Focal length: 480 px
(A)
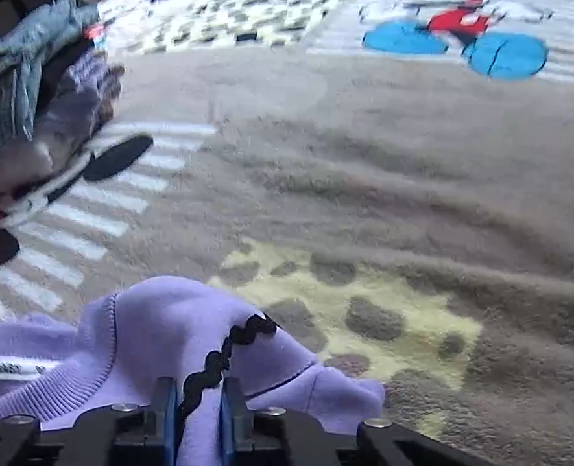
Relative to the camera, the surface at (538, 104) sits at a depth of 33 cm.
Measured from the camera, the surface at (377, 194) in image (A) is 28 cm away.
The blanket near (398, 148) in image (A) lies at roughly 31 cm from the camera.
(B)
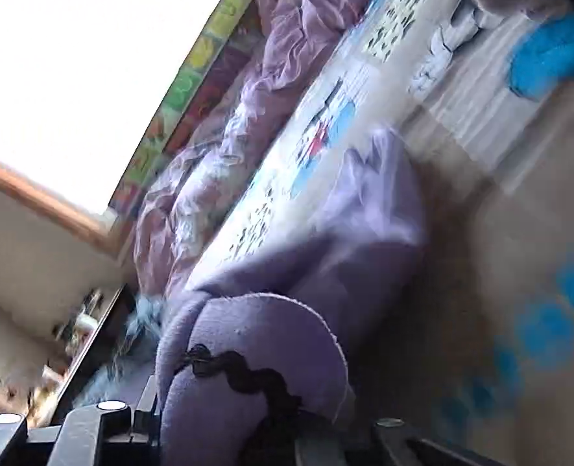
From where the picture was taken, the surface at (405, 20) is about 67 cm away.
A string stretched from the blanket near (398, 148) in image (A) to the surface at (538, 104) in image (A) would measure 13 cm.
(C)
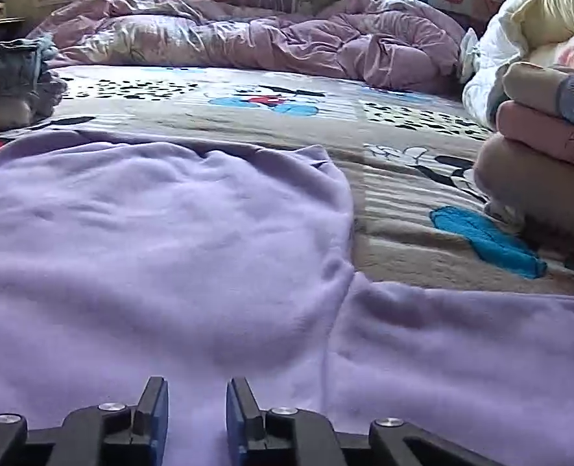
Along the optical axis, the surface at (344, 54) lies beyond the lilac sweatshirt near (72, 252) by 120 cm.
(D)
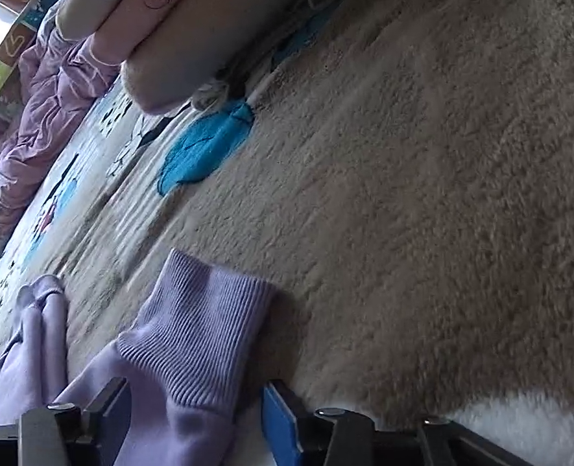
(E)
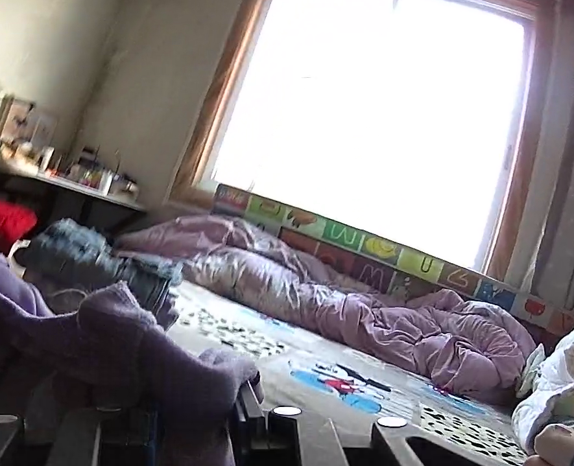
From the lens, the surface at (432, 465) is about 8 cm away.
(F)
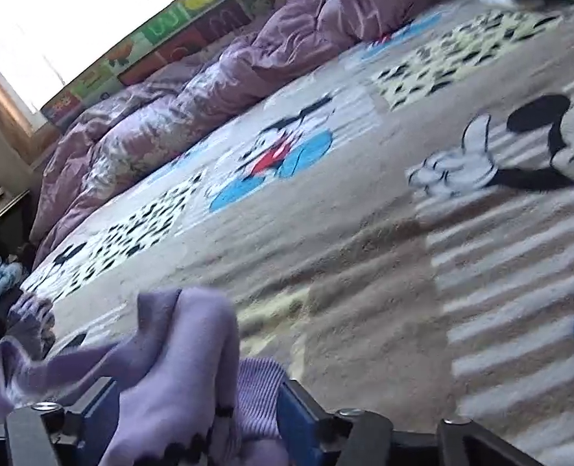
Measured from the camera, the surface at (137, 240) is 74 cm away.
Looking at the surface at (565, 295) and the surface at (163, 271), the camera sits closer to the surface at (565, 295).
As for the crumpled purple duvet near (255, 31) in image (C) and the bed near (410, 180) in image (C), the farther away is the crumpled purple duvet.
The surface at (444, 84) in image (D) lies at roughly 15 cm from the camera.
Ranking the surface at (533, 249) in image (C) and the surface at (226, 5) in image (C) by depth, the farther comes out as the surface at (226, 5) in image (C).
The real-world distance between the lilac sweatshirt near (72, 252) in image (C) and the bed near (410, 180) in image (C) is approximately 34 cm.
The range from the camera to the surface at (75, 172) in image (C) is 37 cm.
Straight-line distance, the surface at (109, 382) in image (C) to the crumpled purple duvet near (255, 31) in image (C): 148 cm.
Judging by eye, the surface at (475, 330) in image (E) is 158 cm from the camera.
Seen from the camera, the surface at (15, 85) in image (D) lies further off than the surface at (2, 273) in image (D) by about 52 cm.
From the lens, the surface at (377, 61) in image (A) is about 41 cm away.
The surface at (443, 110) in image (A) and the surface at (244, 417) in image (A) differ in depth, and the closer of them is the surface at (244, 417) in image (A).
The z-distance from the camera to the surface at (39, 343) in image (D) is 31 cm.
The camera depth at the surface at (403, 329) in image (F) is 23 cm.
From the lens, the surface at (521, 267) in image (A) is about 23 cm away.
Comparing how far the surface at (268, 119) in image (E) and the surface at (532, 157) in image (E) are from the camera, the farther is the surface at (268, 119) in image (E).
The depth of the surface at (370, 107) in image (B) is 61 cm.
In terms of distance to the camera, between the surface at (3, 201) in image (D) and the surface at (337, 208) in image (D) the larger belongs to the surface at (3, 201) in image (D).
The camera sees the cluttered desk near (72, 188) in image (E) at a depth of 180 cm.
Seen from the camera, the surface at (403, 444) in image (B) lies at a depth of 8 cm.
